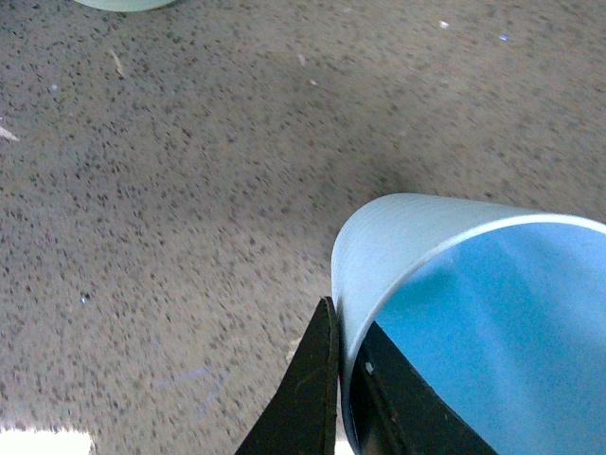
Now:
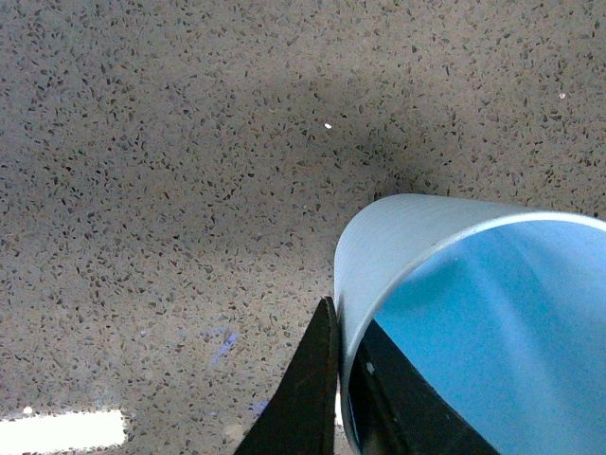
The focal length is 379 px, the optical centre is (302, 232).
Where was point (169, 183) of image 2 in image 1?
hidden
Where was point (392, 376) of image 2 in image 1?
on the gripper
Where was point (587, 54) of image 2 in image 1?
out of view
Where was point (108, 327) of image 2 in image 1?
out of view
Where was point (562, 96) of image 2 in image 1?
out of view
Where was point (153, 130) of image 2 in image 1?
hidden
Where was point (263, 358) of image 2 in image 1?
out of view
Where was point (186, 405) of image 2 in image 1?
out of view
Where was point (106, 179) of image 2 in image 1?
hidden
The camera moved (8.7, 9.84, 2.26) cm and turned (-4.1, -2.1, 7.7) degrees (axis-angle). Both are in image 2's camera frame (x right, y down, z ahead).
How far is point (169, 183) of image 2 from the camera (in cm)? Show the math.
Match in image 1: hidden, so can't triangulate
Depth by eye ≈ 16.3 cm
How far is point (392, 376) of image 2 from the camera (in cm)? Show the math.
Match in image 1: it moves with the camera, so can't triangulate
Depth by eye ≈ 7.0 cm
